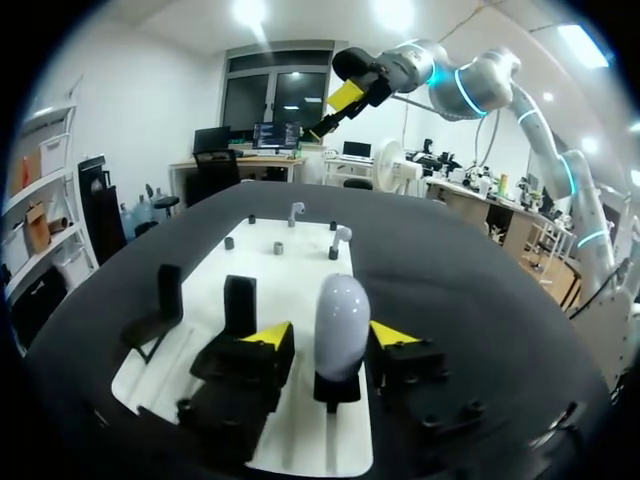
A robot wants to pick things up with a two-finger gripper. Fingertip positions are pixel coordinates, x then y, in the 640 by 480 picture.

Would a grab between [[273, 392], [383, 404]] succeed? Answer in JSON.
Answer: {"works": false, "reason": "misses"}

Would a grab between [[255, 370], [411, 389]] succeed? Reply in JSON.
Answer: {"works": false, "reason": "slips"}

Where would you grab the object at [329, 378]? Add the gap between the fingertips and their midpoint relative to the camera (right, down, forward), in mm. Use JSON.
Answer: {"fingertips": [[289, 347], [382, 351]], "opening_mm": 44, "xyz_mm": [4, 50, 89]}

